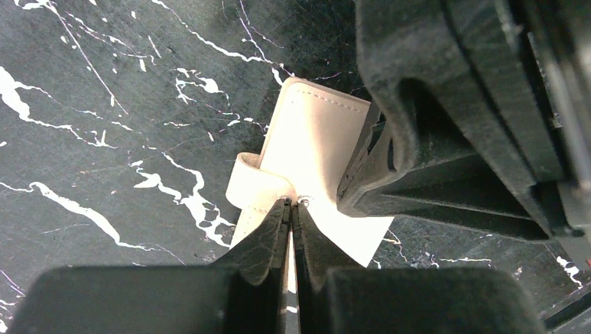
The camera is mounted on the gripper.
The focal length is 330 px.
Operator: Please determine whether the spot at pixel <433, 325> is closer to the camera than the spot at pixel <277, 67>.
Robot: yep
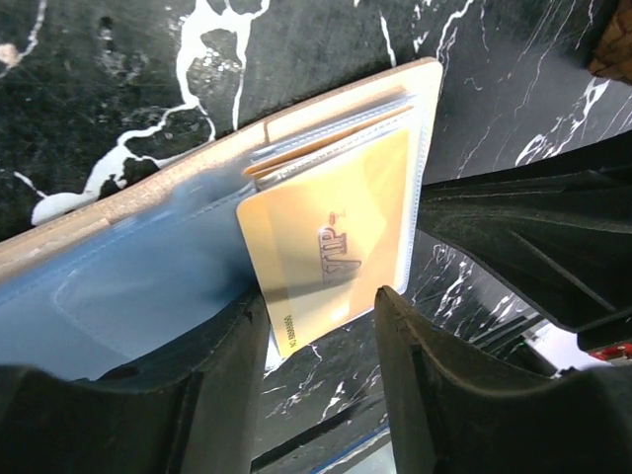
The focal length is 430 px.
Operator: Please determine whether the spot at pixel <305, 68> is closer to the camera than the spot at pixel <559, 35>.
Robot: yep
